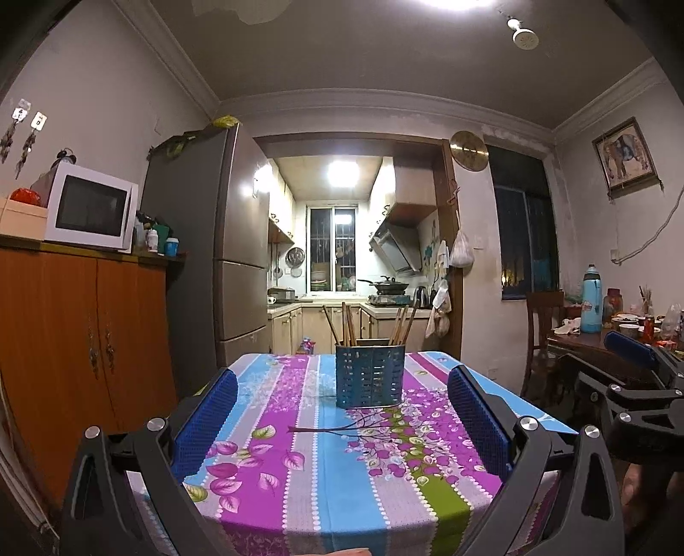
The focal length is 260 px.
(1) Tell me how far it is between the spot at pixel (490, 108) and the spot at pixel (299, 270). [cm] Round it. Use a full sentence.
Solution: The vector from the spot at pixel (490, 108) to the spot at pixel (299, 270) has a length of 324 centimetres.
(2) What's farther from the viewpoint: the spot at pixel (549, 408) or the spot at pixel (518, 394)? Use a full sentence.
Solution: From the camera's viewpoint, the farther of the spot at pixel (549, 408) and the spot at pixel (518, 394) is the spot at pixel (518, 394).
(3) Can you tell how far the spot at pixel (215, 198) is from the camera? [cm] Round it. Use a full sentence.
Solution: The depth of the spot at pixel (215, 198) is 105 centimetres.
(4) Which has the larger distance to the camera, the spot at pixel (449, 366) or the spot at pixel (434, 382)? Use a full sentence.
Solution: Seen from the camera, of the spot at pixel (449, 366) and the spot at pixel (434, 382) the further one is the spot at pixel (449, 366).
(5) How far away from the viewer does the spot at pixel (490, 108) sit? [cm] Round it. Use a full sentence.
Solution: Seen from the camera, the spot at pixel (490, 108) lies at a depth of 163 centimetres.
